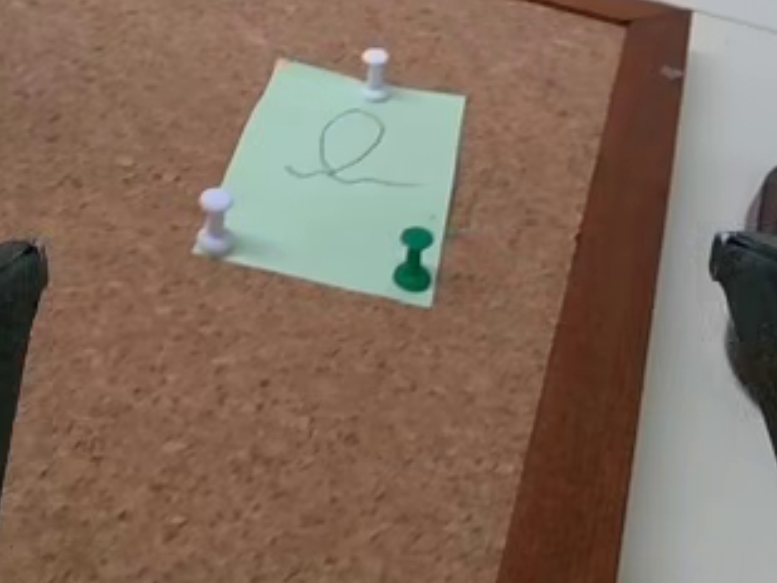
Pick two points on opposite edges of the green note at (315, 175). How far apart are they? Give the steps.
Real size ≈ 5.0 cm
Opposite edges: (231, 158), (448, 202)
Apparent size = √((448 - 231)² + (202 - 158)²) = 221 px
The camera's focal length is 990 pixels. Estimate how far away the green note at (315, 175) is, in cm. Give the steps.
Depth = focal length · real size / apparent size = 990 · 5.0 / 221 = 22.4 cm
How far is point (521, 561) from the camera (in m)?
0.156
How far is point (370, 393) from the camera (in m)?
0.181
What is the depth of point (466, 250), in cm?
21.3
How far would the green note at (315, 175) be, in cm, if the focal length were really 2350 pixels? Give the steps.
Depth = focal length · real size / apparent size = 2350 · 5.0 / 221 = 53.2 cm
